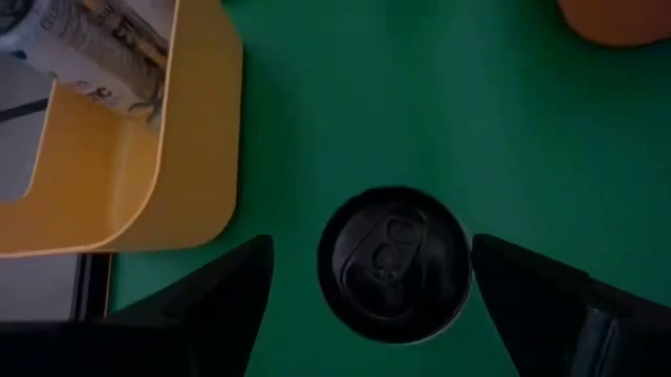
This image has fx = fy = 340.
What depth would a depth sensor at the camera report for the can near column 55, row 37 in meters? Answer in JSON.
Answer:
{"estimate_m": 0.237}
As seen by the hand camera, should the hand move up or down to line up on the can near column 55, row 37? Answer in JSON.
Answer:
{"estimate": "up"}
In the left-right direction, how far is the can near column 55, row 37 from the fingers in meters? Answer in JSON. Count left as positive.
Answer:
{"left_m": 0.210}
